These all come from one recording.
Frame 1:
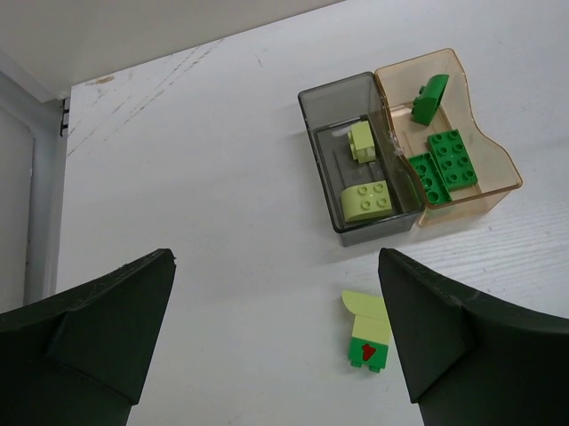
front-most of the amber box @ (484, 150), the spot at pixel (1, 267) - the amber box @ (484, 150)
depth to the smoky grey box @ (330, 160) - 39.8 centimeters
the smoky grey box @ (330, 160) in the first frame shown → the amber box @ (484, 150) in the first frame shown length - 15.5 centimeters
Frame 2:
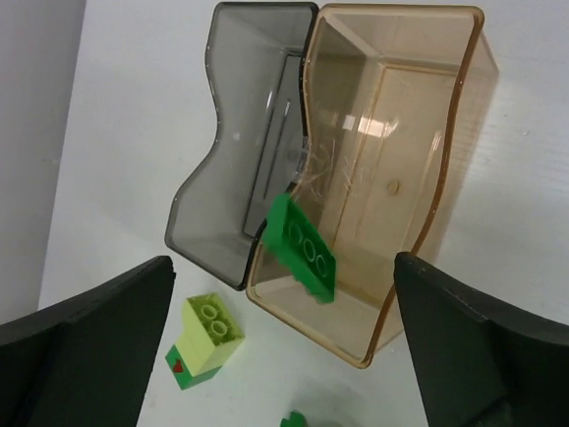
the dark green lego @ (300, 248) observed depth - 20.7 centimeters
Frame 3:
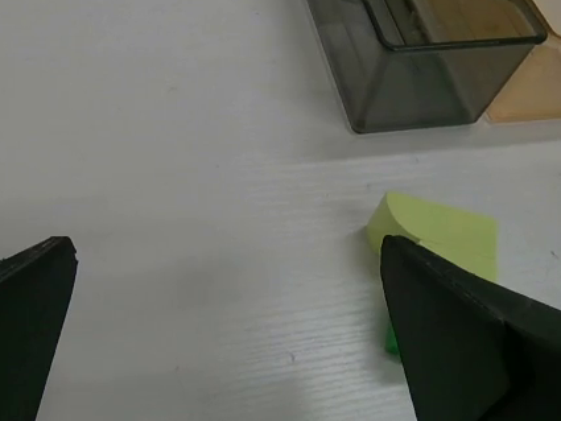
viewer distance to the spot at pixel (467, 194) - 26.5 centimeters
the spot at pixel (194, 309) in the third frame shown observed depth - 21.6 centimeters
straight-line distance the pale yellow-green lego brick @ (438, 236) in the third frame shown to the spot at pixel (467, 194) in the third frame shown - 6.3 centimeters
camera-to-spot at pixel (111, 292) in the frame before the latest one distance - 10.6 centimeters
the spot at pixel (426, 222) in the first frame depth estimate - 33.9 centimeters
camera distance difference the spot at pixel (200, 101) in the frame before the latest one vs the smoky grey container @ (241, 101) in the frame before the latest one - 7.1 centimeters
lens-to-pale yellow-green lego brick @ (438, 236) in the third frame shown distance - 21.4 centimeters
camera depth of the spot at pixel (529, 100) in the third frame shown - 28.1 centimeters
